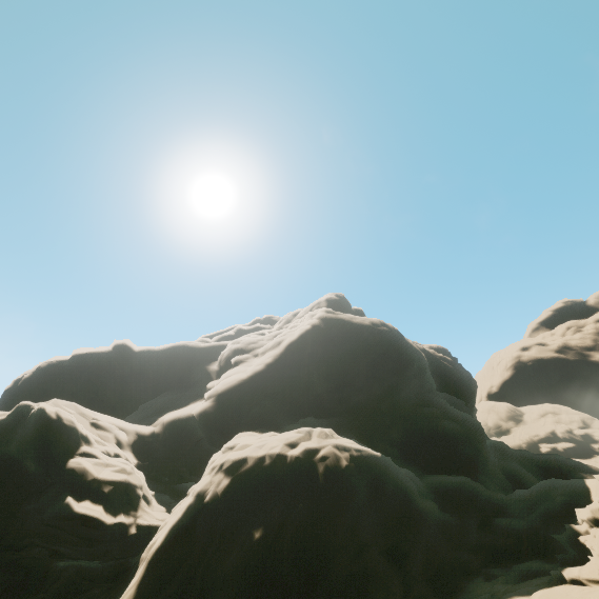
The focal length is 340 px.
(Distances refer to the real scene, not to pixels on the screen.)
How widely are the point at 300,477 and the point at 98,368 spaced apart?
34.5 m

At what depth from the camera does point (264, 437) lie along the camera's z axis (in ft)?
65.3

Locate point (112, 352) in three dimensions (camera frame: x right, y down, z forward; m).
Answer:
(-22.24, 6.52, 40.91)

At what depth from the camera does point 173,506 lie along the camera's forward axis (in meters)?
19.8

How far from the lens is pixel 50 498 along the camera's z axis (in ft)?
45.7

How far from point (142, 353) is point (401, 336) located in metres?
30.3

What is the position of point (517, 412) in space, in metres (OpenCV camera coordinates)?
(50.58, 26.62, 77.41)

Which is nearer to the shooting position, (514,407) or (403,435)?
(403,435)

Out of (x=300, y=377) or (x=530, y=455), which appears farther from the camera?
(x=530, y=455)

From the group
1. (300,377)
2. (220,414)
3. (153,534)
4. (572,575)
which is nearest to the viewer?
(572,575)

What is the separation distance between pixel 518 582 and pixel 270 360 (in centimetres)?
2055

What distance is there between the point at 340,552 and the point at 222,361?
25.2m

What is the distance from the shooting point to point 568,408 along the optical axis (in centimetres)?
6960

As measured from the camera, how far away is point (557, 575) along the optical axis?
1172 centimetres

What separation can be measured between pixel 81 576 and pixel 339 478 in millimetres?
11637

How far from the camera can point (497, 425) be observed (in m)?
76.7

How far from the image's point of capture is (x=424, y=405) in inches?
1225

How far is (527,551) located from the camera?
16.0 meters

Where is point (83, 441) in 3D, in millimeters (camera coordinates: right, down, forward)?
(-10374, 6948, 16717)

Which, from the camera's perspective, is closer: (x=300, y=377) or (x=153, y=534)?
(x=153, y=534)

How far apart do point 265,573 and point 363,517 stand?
4565 mm

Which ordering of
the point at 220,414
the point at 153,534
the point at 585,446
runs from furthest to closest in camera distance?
the point at 585,446, the point at 220,414, the point at 153,534

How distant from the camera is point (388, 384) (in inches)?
1214
